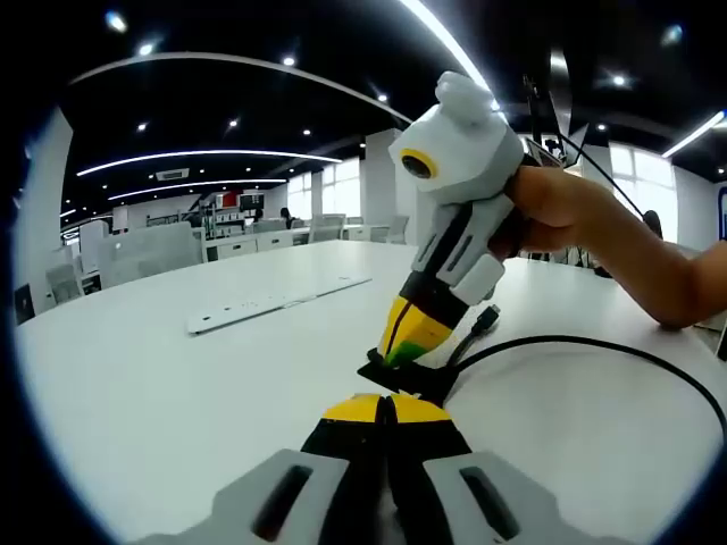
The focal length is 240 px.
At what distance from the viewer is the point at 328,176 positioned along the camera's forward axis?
219.91 inches

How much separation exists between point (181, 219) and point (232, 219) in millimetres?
1699

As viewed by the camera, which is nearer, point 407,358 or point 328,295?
point 407,358

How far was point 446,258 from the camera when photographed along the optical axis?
0.154 m

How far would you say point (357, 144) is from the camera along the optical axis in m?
5.022

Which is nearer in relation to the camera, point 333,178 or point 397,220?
point 397,220

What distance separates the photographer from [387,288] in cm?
36.9

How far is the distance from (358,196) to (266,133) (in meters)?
2.645

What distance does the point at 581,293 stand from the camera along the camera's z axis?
12.10 inches

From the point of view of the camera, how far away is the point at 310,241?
247.7cm

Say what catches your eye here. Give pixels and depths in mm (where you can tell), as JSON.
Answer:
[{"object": "black charging cable", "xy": [591, 341]}, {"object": "flat black Velcro strap", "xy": [384, 370], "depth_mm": 164}, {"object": "white desk", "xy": [170, 386]}]

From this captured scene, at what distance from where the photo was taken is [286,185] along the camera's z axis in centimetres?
556.3

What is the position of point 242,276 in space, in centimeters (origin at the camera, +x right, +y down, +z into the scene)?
(-30.4, -0.9, 46.8)

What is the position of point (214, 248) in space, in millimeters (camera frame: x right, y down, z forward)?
(-1505, -292, 1788)

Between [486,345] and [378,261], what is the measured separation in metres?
0.425

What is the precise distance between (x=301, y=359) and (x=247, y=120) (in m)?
4.709

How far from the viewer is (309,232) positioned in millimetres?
2596

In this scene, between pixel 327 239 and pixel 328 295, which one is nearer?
pixel 328 295
